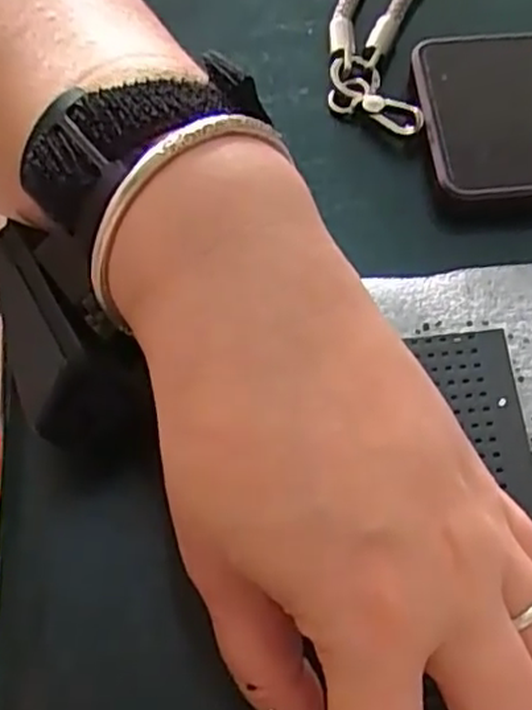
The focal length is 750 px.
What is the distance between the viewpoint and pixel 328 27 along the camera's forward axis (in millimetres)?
315

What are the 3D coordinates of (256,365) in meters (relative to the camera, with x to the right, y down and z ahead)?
(-0.002, 0.003, 0.162)

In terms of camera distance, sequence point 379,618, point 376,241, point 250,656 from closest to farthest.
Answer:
point 379,618 → point 250,656 → point 376,241

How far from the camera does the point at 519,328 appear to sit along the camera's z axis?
249 millimetres

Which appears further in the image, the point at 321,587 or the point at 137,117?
the point at 137,117

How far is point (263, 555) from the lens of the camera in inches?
6.21

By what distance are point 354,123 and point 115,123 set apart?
0.14 metres

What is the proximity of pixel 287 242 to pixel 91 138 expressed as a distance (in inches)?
2.10

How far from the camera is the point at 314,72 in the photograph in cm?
30.8

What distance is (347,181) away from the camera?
28.6cm

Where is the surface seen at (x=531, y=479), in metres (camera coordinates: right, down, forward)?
(0.084, 0.039, 0.228)

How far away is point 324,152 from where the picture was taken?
289 mm

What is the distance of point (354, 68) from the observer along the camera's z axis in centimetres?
30.2

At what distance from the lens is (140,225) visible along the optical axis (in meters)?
0.18

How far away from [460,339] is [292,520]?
4.59 inches

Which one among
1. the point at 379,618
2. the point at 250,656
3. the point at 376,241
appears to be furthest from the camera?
the point at 376,241

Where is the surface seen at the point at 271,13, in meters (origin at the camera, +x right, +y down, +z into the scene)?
(0.003, -0.144, 0.328)

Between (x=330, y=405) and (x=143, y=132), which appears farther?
(x=143, y=132)

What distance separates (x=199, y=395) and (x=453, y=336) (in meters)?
0.11

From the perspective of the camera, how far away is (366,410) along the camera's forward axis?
16.3cm

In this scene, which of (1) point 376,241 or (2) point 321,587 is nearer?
(2) point 321,587

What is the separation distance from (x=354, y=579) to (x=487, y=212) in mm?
175

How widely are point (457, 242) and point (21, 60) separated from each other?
0.16 metres
